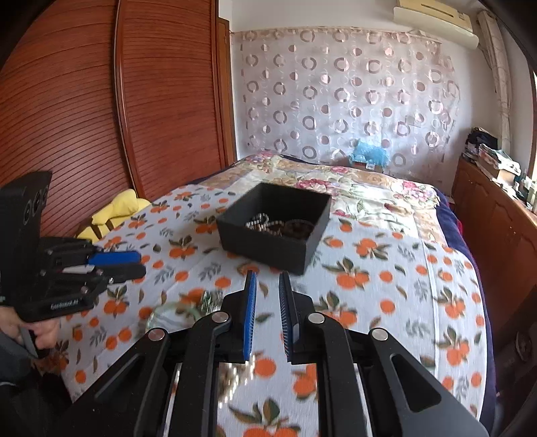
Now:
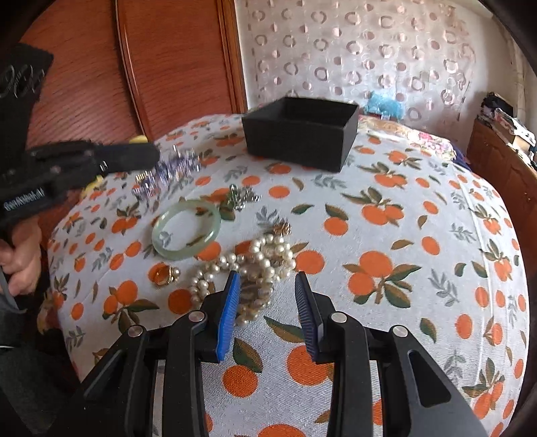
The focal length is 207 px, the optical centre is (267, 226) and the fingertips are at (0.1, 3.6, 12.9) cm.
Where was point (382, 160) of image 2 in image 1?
[349, 254]
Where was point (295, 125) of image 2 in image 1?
[262, 236]
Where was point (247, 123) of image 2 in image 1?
[221, 225]
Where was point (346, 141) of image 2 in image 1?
[311, 246]
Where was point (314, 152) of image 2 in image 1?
[280, 258]
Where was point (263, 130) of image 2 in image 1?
[235, 235]
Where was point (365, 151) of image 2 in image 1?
[334, 244]
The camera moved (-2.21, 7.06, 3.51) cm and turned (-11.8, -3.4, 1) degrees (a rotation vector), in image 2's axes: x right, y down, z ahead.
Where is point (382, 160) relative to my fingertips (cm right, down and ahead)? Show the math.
Match in image 1: (349, 254)
Lens distortion: too large to triangulate
Estimated depth ≈ 24.1 cm
Right of the camera ≈ 15.7 cm
Down from the camera ≈ -9.1 cm
Offset = (right, down, depth) - fingertips = (15.7, -9.1, 24.1) - (0.1, 3.6, 12.9) = (15.6, -12.7, 11.2) cm
Would closing now pinch that exact spot? no
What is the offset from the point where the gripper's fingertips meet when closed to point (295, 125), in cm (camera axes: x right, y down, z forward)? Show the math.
Match in image 1: (262, 236)
Lens distortion: too large to triangulate
Estimated depth ≈ 20.6 cm
Right of the camera ≈ 3.1 cm
Down from the camera ≈ -11.0 cm
Offset = (right, down, depth) - fingertips = (3.1, -11.0, 20.6) - (0.1, 3.6, 12.9) = (3.0, -14.6, 7.7) cm
Would closing now pinch that exact spot? no
